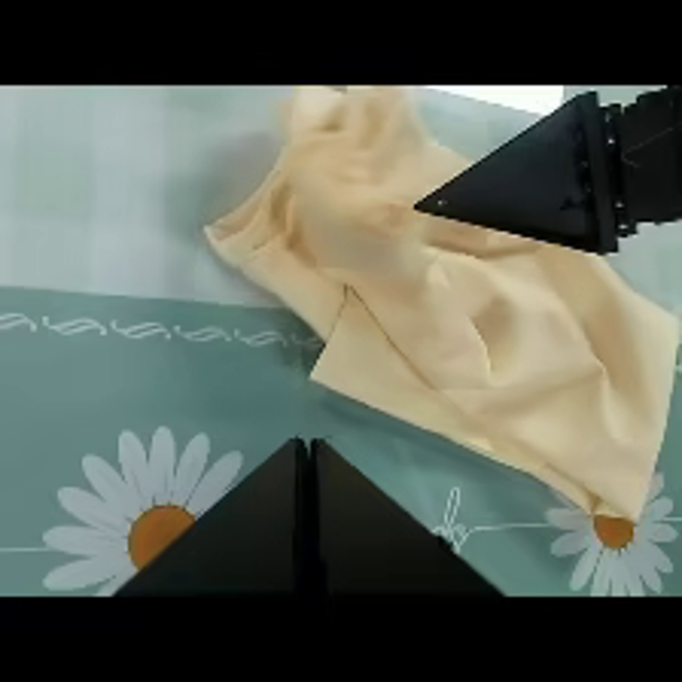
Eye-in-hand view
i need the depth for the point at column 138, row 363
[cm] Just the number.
38.7

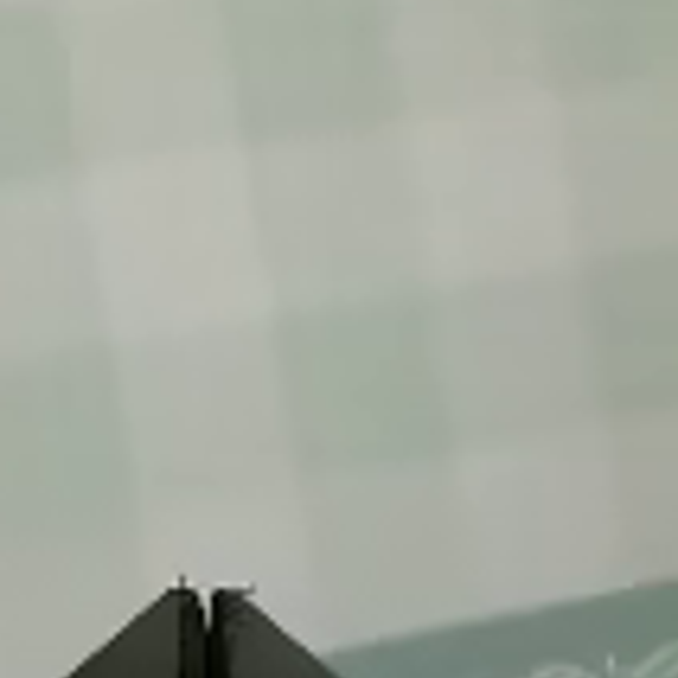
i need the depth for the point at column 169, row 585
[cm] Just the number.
35.4

